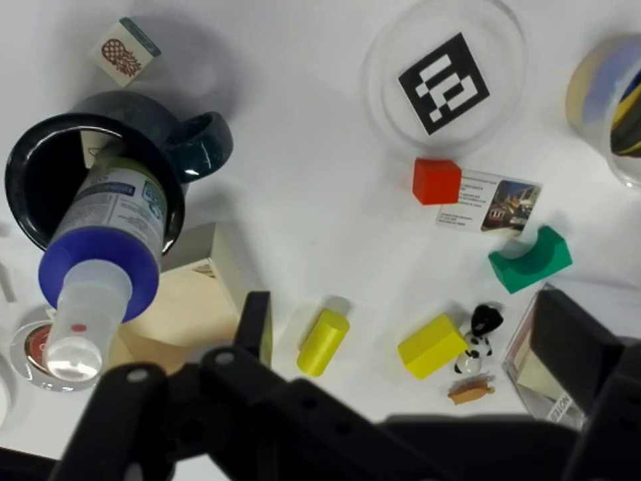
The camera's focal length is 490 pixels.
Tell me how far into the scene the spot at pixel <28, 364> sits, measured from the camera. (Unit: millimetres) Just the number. 452
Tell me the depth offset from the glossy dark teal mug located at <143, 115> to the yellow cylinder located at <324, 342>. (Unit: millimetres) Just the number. 149
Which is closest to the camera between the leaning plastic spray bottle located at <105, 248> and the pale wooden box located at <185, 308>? leaning plastic spray bottle
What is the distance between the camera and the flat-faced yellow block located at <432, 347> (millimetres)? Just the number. 474
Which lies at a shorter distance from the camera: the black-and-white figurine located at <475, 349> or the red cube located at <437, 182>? red cube
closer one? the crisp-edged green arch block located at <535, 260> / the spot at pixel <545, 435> spot at pixel <545, 435>
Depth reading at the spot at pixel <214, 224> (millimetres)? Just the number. 416
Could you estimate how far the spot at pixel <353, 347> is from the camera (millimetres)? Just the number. 501
